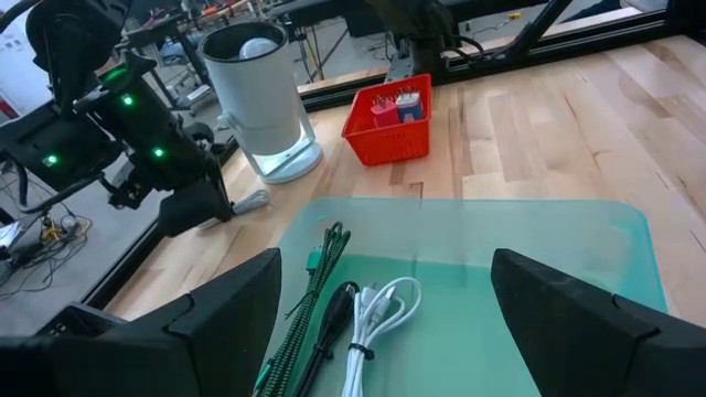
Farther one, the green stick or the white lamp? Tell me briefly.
Looks like the white lamp.
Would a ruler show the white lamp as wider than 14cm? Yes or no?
No.
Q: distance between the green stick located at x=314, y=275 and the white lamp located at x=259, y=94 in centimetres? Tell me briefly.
Approximately 24.1cm.
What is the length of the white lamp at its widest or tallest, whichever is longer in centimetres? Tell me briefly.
21.2cm.
